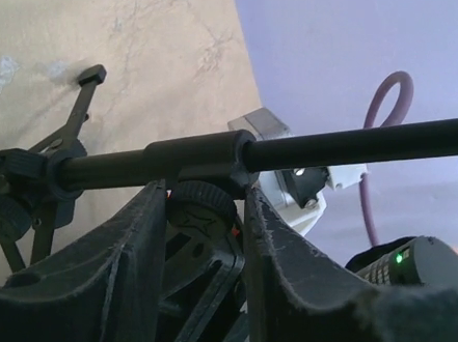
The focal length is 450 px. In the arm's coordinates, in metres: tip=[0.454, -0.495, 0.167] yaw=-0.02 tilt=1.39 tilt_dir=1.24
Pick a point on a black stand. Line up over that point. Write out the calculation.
Black stand: at (365, 143)
Going straight down, the gripper lands at: (206, 194)
Gap right in the image ≈ 0.004 m
Gap up in the image ≈ 0.010 m
Image right, in the arm's axes = (cos(yaw), sin(yaw)) = (cos(-0.02), sin(-0.02)) = (1.000, -0.020)
Image up, in the arm's axes = (-sin(yaw), cos(yaw)) = (0.020, 1.000)
Move = gap right * image right + gap up * image up = 0.004 * (1.000, -0.020) + 0.010 * (0.020, 1.000) = (0.004, 0.010) m
New position = tip + move = (0.454, -0.495) + (0.004, 0.010) = (0.458, -0.485) m
Length of the move = sqrt(0.004^2 + 0.010^2) = 0.011 m
Lined up before the move (within 0.02 m)? 0.011 < 0.02, so yes
